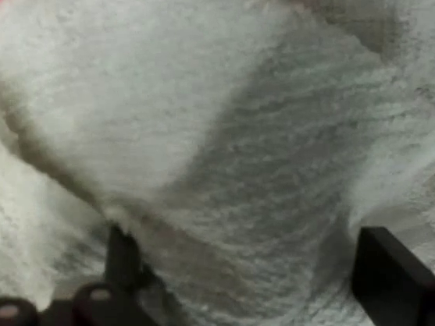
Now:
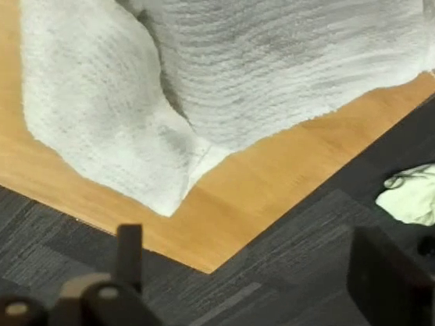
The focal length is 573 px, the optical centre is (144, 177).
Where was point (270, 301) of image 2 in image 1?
out of view
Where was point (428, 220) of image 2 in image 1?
out of view
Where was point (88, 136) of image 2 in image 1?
out of view
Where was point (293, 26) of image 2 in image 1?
out of view
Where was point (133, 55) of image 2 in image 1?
out of view
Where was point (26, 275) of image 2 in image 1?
out of view
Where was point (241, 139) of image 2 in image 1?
out of view
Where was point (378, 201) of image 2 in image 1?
out of view
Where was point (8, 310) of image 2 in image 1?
on the gripper
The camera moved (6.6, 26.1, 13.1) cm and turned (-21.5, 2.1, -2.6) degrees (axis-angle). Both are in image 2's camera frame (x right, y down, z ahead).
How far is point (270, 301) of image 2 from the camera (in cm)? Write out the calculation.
Match in image 1: out of view, so can't triangulate
Depth ≈ 212.3 cm
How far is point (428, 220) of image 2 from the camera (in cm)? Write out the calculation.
Match in image 1: out of view, so can't triangulate
Depth ≈ 181.6 cm
